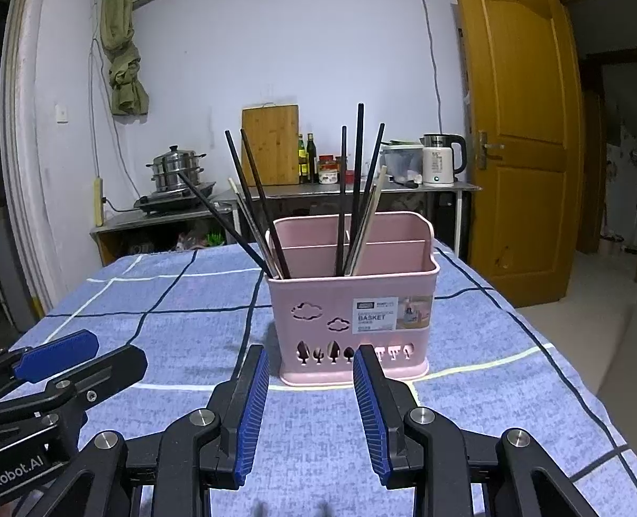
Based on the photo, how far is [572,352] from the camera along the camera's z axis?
119.5cm

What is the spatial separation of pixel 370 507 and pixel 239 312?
308mm

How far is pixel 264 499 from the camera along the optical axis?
17.2 centimetres

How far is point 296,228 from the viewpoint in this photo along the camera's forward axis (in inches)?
13.29

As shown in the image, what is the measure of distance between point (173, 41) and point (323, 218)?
6.065 feet

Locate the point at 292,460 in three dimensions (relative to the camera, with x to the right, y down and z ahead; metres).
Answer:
(-0.018, 0.148, 0.205)

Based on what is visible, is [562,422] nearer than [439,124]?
Yes

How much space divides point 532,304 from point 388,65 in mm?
1623

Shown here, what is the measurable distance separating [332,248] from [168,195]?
127.6 cm

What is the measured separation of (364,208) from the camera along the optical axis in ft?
0.787

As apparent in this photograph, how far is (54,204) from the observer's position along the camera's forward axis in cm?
102.6

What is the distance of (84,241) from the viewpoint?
1.229 meters

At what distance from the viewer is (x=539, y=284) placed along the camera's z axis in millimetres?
1624

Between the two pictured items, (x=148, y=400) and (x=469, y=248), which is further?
(x=469, y=248)

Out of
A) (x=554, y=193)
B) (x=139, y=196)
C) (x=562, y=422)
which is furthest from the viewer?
(x=139, y=196)

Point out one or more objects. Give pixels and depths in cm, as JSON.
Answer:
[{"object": "pink basket", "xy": [353, 310], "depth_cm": 26.5}]

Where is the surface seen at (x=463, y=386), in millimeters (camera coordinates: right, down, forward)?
(134, 116, 262)

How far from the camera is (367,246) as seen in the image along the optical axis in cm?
29.3
